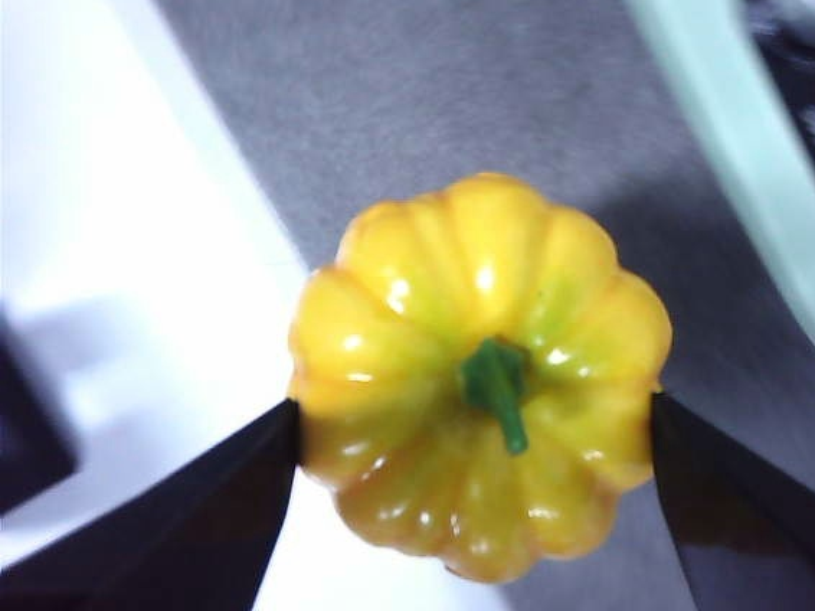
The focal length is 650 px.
Q1. Locate a glossy yellow-orange ribbed toy pumpkin with one point.
A1. x=483, y=373

